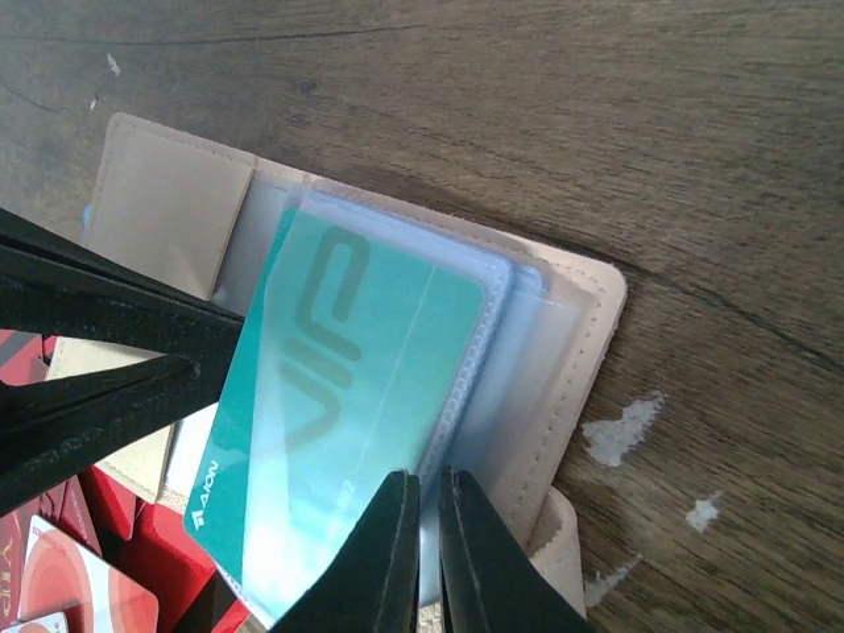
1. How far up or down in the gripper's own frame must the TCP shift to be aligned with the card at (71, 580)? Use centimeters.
8.3 down
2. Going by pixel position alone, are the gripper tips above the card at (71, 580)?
yes
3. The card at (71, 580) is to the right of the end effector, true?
no
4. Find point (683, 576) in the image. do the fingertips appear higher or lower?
higher
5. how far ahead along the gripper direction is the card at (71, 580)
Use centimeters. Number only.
4.6
